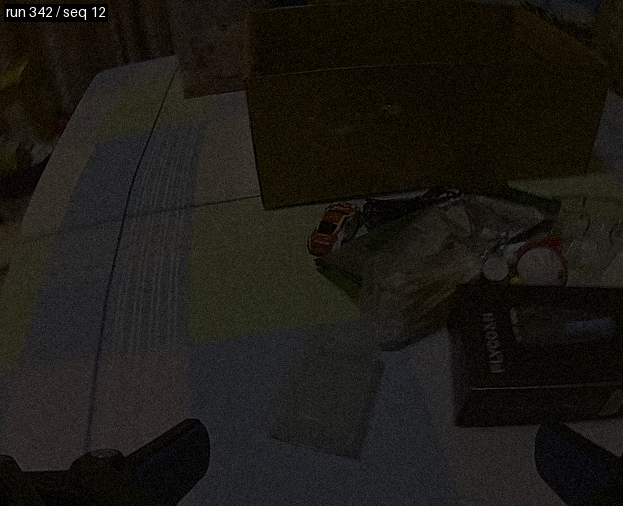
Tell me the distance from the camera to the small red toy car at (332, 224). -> 401 millimeters.
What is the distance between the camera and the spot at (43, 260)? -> 433 millimeters.
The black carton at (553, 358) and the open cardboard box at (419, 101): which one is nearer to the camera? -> The black carton.
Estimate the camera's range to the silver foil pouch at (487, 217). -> 373 millimeters.
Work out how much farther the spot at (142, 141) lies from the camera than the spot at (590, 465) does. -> 488 millimeters.
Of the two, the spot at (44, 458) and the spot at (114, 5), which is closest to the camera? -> The spot at (44, 458).
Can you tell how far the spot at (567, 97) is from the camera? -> 404 millimeters.
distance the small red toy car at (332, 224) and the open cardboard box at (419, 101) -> 126 millimeters.
